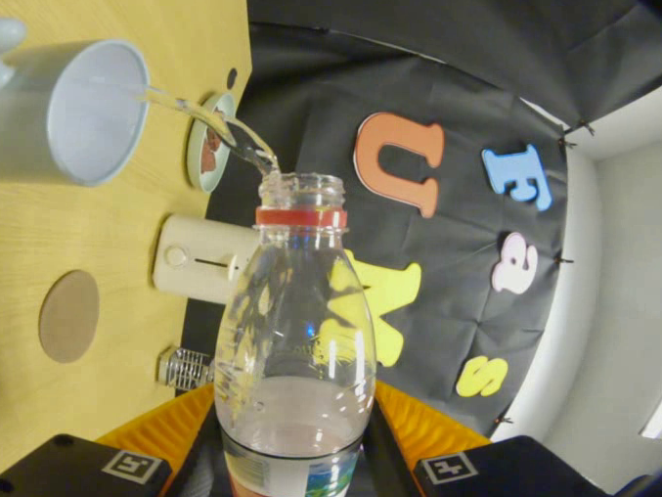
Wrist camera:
From the camera's viewpoint, the closer of the surface at 431,253 and the round brown coaster at 67,315 is the round brown coaster at 67,315.
The range offset of the surface at 424,388 beyond the cream toaster-like box at 202,258 is 0.556 m.
The 3D distance between the cream toaster-like box at 202,258 and the round brown coaster at 67,315 comes to 0.236 m.
Of the surface at 490,112 and the white cup at 50,115, the one farther from the camera is the surface at 490,112.
Measured from the camera, the surface at 494,362 is 1.103 m away.
The surface at 232,333 sits 0.100 m from the camera.
Of the surface at 281,95 and the surface at 122,461, the camera is farther from the surface at 281,95.
The straight-line distance between the surface at 232,333 and the white cup at 50,115 is 0.128 m.
